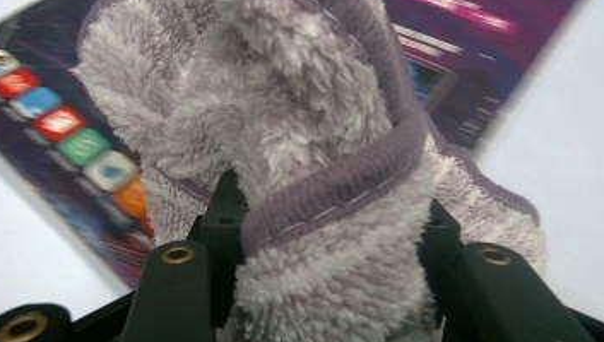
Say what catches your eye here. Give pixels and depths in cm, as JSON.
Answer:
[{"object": "fluffy grey-purple microfibre cloth", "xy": [307, 149], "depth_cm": 7.5}]

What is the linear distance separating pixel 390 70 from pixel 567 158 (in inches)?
4.36

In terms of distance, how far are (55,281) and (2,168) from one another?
0.160 feet

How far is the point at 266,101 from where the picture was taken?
8.0 centimetres

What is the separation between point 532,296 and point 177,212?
0.256 feet

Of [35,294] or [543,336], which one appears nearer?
[543,336]

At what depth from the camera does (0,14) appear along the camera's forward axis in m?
0.161

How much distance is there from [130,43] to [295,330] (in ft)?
0.259

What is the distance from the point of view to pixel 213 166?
93 millimetres

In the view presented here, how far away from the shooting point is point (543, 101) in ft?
0.536

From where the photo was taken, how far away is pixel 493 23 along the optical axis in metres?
0.177

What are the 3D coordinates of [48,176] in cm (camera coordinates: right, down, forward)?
(-8.6, 0.2, 12.1)

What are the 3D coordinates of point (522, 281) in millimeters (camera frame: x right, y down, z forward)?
(38, 19, 65)

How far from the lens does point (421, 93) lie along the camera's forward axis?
0.151m

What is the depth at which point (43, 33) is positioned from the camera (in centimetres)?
15.5

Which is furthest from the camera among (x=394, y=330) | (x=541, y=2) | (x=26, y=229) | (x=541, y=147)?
(x=541, y=2)

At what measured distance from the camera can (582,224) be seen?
13.3 centimetres

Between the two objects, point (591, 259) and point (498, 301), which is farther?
point (591, 259)
